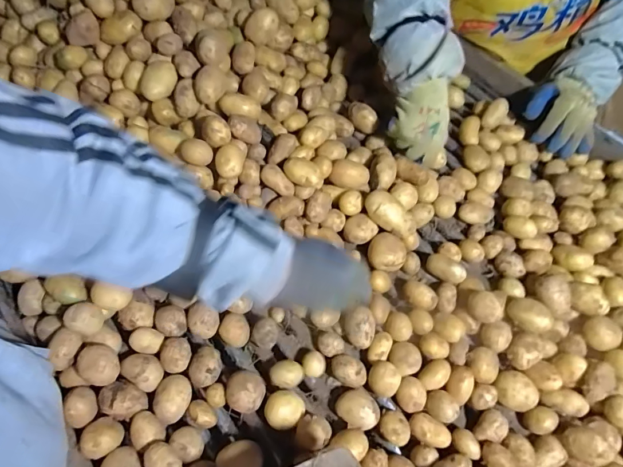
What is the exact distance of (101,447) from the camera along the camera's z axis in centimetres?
43.4

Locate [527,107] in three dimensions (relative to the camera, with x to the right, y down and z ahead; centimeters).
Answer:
(39.5, -23.1, 73.1)

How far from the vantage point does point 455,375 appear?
0.533 meters

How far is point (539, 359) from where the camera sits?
53.5 cm

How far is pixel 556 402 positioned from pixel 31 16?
0.984 metres

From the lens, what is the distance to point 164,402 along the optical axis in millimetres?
466

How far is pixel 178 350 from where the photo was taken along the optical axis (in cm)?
49.6

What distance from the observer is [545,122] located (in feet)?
2.336

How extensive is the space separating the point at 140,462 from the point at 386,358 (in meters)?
0.328

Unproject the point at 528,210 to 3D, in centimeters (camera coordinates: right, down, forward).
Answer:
(36.4, -3.8, 67.2)

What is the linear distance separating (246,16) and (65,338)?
0.594 meters

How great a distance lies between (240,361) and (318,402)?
120mm

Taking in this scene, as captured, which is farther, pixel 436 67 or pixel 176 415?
pixel 436 67

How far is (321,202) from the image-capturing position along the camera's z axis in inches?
23.75

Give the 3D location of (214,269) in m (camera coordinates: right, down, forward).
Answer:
(-0.098, 0.036, 0.386)

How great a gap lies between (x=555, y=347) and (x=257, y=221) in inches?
18.52

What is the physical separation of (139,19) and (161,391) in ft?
1.772

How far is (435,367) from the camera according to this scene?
53.3 cm

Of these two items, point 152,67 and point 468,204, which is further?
point 468,204

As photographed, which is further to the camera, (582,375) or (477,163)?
(477,163)

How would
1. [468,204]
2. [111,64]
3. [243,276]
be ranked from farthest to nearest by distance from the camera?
[468,204] → [111,64] → [243,276]

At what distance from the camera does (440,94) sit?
62.4cm

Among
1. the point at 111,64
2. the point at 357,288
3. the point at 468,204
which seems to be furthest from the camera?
the point at 468,204
